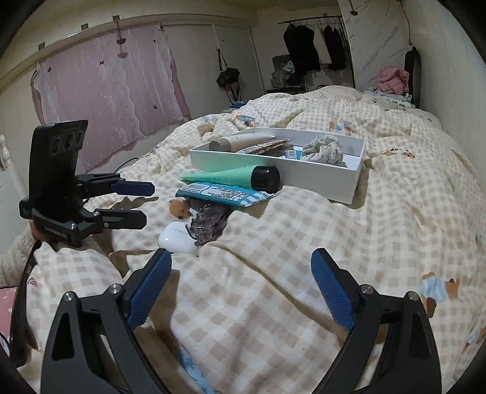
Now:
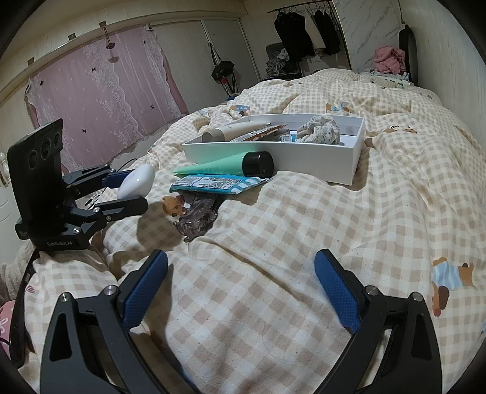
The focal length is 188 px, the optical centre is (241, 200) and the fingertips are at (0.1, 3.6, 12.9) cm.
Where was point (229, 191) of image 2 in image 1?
[239, 203]
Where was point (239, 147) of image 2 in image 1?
[247, 159]
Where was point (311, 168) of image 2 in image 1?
[315, 185]
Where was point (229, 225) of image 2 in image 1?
[240, 234]
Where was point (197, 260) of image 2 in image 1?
[210, 265]
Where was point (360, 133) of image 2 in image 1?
[362, 156]
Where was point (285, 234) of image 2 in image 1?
[291, 243]
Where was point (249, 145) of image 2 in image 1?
[257, 158]
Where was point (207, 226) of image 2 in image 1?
[218, 233]
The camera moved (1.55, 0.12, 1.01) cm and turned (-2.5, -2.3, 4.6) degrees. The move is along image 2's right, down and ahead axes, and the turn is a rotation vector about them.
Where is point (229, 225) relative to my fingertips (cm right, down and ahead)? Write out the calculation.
Same point in image 1: (240, 234)
Lens distortion: small
Corrected for the turn = (240, 234) rotated by (2.5, 2.3, -4.6) degrees = (250, 225)
Shift in x = 250 - 229 = 21 px
Pixels from centre = 250 - 241 = 9 px
Depth = (focal length * move right - pixels from centre * move ahead) / shift = (188 * 1.55 - 9 * 1.01) / 21 = (291.4 - 9.09) / 21 = 282.31 / 21 = 13.4 cm
Right of the camera = (x - centre x) * depth / focal length = (229 - 241) * 13.4 / 188 = -0.9 cm
Down from the camera = (y - centre y) * depth / focal length = (225 - 200) * 13.4 / 188 = 1.8 cm
From the fingertips = (right, down, depth) - fingertips = (-0.9, 1.8, 13.4) - (0.1, 3.6, 12.9) = (-1.0, -1.8, 0.5) cm
Is that point where the fingertips would close? maybe
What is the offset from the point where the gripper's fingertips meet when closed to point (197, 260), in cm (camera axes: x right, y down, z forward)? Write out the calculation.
Same point in image 1: (210, 265)
Lens distortion: small
Corrected for the turn = (210, 265) rotated by (2.5, 2.3, -4.6) degrees = (223, 258)
Shift in x = 223 - 197 = 26 px
Pixels from centre = 223 - 241 = -18 px
Depth = (focal length * move right - pixels from centre * move ahead) / shift = (188 * 1.55 - (-18) * 1.01) / 26 = (291.4 - (-18.18)) / 26 = 309.58 / 26 = 11.9 cm
Right of the camera ~ -3.0 cm
Down from the camera ~ 4.0 cm
From the fingertips = (right, down, depth) - fingertips = (-3.0, 4.0, 11.9) - (0.1, 3.6, 12.9) = (-3.1, 0.4, -1.0) cm
Is that point where the fingertips would close? maybe
